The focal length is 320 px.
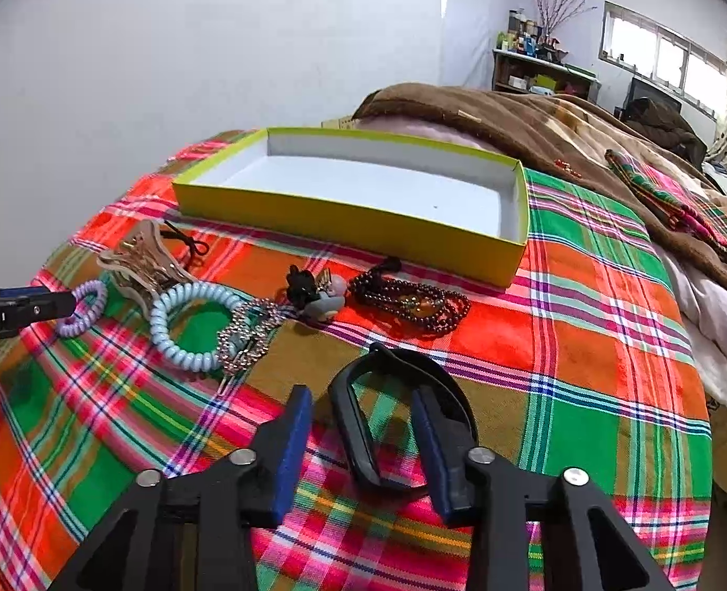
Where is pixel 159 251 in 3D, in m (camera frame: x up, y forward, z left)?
(0.027, 0.159, 0.117)

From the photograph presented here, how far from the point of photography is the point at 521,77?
1.718m

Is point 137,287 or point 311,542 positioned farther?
point 137,287

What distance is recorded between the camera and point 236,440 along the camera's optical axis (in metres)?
0.119

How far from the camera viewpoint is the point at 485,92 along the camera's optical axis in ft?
1.829

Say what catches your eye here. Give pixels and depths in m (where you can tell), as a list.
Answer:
- black bracelet [356, 424]
- brown blanket [545, 125]: 0.517 m
- small charm [324, 298]: 0.157 m
- rhinestone clip [246, 337]: 0.147 m
- light-blue spiral tie [188, 324]

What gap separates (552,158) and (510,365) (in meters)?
0.485

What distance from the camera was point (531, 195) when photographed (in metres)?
0.276

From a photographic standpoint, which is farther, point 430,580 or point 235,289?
point 235,289

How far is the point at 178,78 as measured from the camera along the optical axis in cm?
65.9

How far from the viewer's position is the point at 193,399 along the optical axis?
0.134 meters

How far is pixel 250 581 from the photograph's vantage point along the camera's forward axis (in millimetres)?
40

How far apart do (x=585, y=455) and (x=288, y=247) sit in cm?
21.2

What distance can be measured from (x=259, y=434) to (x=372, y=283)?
107mm

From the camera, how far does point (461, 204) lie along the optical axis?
9.88 inches

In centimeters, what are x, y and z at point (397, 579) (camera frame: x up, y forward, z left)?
(-10.1, 8.1, -1.3)

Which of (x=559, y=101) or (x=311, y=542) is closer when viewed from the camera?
(x=311, y=542)

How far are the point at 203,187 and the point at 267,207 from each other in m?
0.064
